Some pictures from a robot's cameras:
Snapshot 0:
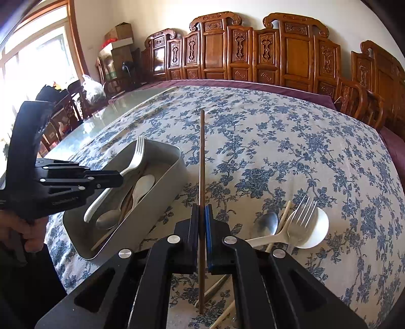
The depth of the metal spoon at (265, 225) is 17.8 cm.
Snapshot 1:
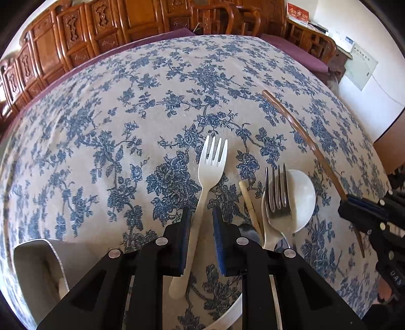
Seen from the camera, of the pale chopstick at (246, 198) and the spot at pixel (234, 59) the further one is the spot at pixel (234, 59).
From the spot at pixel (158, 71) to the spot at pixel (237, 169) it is 23.4 cm.
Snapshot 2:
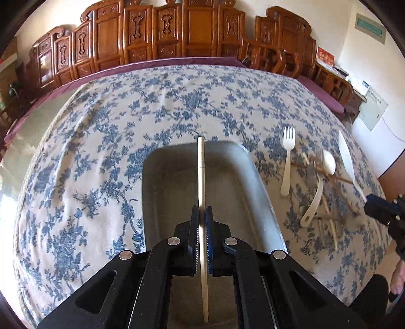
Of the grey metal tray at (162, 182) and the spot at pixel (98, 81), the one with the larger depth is the spot at pixel (98, 81).
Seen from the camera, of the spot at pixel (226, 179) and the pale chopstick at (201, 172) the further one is the spot at pixel (226, 179).
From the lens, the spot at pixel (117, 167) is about 21.8 cm away.
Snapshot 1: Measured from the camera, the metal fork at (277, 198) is 12.5 cm away.
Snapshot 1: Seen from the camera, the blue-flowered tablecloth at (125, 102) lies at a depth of 20.2 cm.
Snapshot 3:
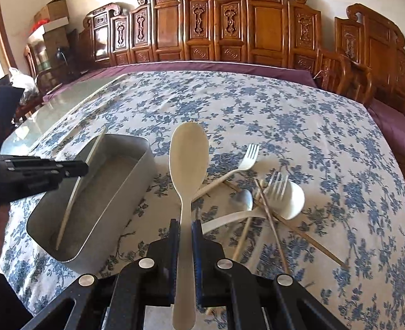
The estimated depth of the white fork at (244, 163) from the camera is 30.4 cm.
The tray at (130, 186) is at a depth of 23.1 cm.
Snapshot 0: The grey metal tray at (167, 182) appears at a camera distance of 20.5 cm.
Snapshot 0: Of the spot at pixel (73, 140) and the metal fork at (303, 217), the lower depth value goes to the metal fork at (303, 217).
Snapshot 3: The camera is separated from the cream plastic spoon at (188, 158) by 16.8 cm.
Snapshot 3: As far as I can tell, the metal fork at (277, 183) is 25.6 cm from the camera.
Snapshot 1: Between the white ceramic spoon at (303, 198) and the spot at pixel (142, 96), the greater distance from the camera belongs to the spot at pixel (142, 96).
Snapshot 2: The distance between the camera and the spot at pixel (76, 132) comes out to 25.4 cm.
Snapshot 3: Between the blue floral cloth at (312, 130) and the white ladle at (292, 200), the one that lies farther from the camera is the blue floral cloth.
